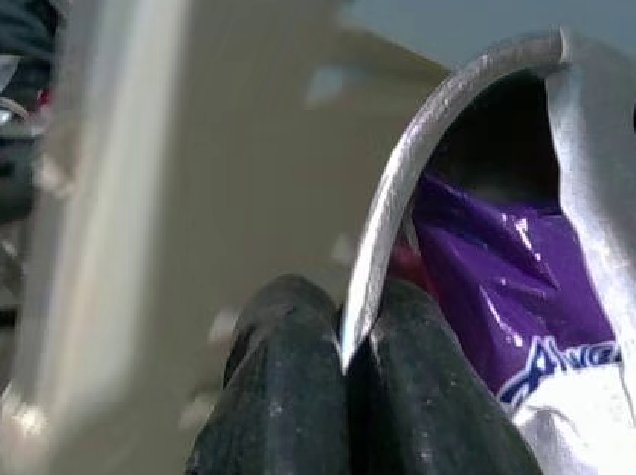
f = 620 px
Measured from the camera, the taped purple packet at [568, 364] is 11.2 cm away.
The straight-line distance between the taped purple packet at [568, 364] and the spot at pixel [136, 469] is 25.6 cm.
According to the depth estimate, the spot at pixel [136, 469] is 30.6 cm from the camera.
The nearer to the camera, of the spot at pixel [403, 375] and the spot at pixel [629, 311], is the spot at pixel [403, 375].
